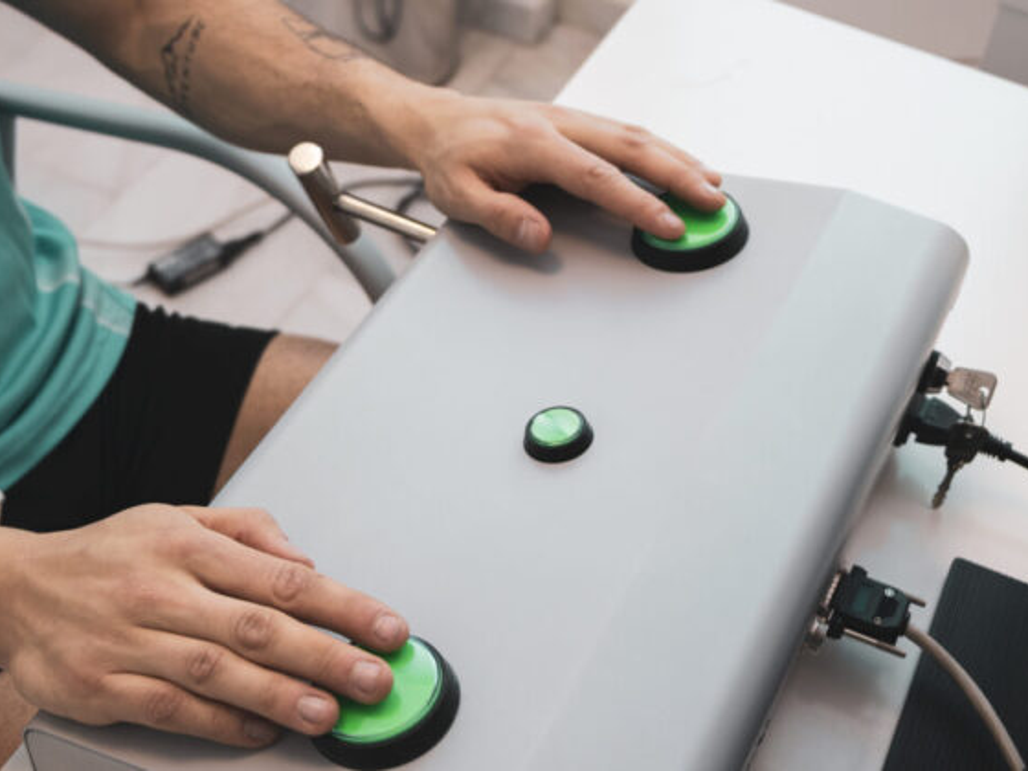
Relative to the camera, the surface at column 720, row 380 sits at a depth of twenty-eight inches.
distance from the surface at column 641, row 571 to the chair armrest near column 193, row 145 is roughly eighteen inches
Of the two, the chair armrest near column 193, row 145 and the surface at column 641, row 571, the farther is the chair armrest near column 193, row 145.
The distance from the camera to the surface at column 755, row 138 is forty inches.
